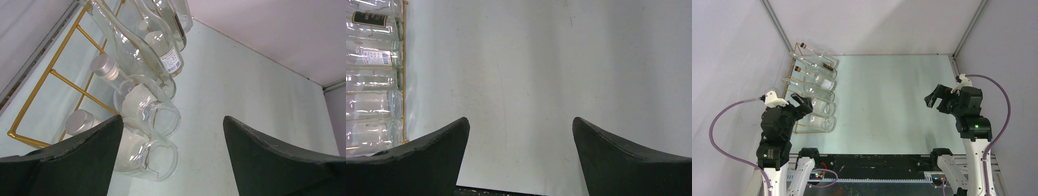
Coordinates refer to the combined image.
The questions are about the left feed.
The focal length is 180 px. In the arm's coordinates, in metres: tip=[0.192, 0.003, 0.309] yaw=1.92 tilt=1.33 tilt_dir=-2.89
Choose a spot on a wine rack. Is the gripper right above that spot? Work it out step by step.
Wine rack: pixel (65, 79)
Going straight down, the gripper lands at: (138, 146)
Gap right in the picture ≈ -0.112 m
Gap up in the picture ≈ 0.075 m
Picture right, in the arm's axes = (cos(yaw), sin(yaw)) = (cos(1.92), sin(1.92)) = (-0.342, 0.940)
Picture up, in the arm's axes = (-sin(yaw), cos(yaw)) = (-0.940, -0.342)
Move = gap right * picture right + gap up * picture up = -0.112 * (-0.342, 0.940) + 0.075 * (-0.940, -0.342) = (-0.032, -0.131) m
New position = tip + move = (0.192, 0.003) + (-0.032, -0.131) = (0.160, -0.128) m
Distance to move = sqrt((-0.032)^2 + (-0.131)^2) = 0.135 m
Lined up (within 0.02 m)? 0.135 >= 0.02, so no
